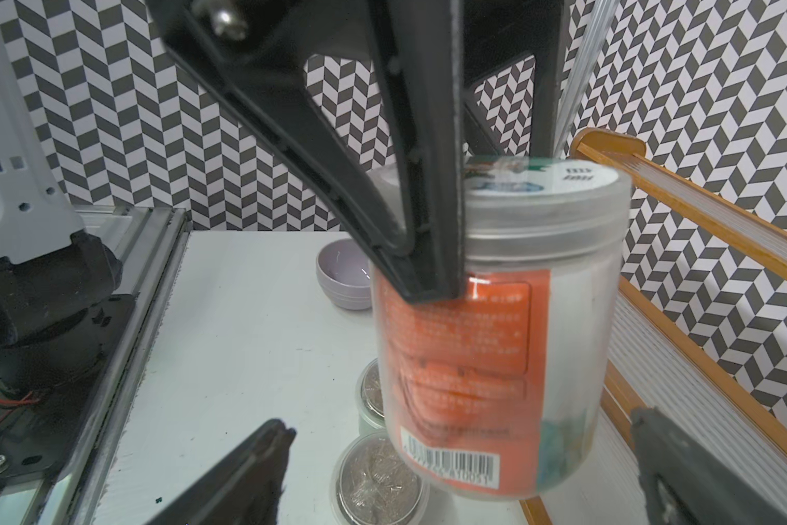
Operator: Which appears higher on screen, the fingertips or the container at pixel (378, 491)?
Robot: In the image, the fingertips appear higher than the container at pixel (378, 491).
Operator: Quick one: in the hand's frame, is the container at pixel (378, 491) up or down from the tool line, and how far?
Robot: The gripper should go 21.0 centimeters down.
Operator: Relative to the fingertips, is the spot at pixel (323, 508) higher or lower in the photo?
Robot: The spot at pixel (323, 508) is lower in the photo.
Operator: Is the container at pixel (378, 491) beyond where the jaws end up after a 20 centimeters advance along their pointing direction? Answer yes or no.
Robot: No.
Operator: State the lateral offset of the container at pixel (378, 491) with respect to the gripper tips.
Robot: Close to 5.1 centimeters to the left.
